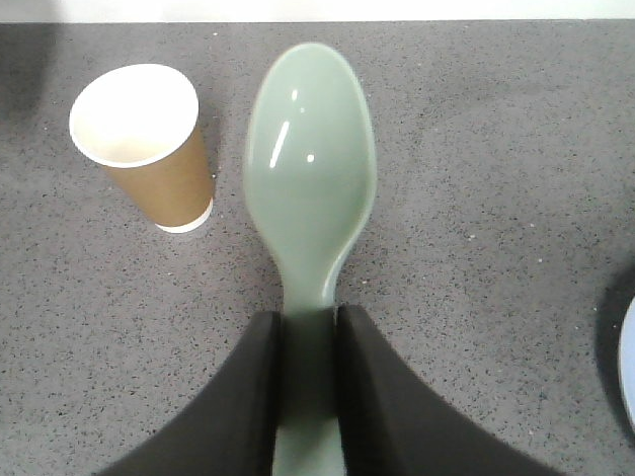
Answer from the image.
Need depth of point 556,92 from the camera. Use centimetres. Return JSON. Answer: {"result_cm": 51.3}
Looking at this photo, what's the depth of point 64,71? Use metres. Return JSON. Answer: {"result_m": 0.539}
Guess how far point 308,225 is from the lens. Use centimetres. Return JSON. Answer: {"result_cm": 13.8}
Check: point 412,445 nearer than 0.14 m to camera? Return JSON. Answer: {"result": true}
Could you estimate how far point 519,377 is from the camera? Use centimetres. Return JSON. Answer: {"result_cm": 38.6}
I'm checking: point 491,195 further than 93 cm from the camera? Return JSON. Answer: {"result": false}
